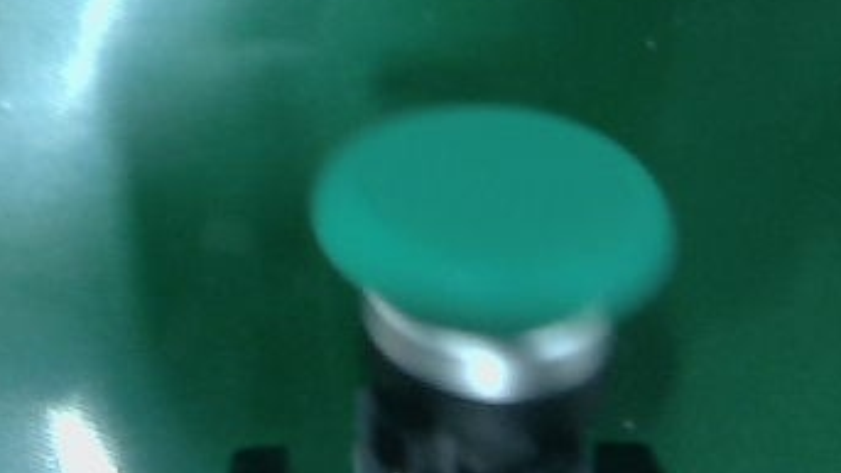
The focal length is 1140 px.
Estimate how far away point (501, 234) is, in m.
0.121
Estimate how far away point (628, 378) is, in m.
0.168
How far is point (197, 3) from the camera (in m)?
0.153
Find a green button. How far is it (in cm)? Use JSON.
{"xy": [481, 216], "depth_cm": 12.3}
